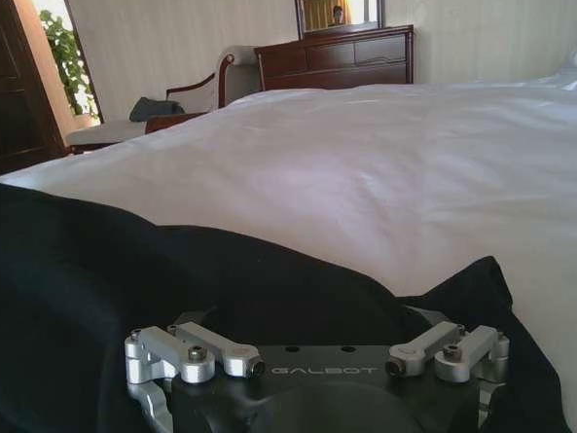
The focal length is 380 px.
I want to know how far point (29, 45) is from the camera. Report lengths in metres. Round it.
4.12 m
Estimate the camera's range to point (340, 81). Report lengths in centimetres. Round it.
280 cm
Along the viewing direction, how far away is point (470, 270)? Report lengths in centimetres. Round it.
21 cm
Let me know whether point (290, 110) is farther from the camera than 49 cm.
yes
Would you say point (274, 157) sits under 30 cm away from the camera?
no
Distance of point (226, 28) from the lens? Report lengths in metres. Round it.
3.37 m
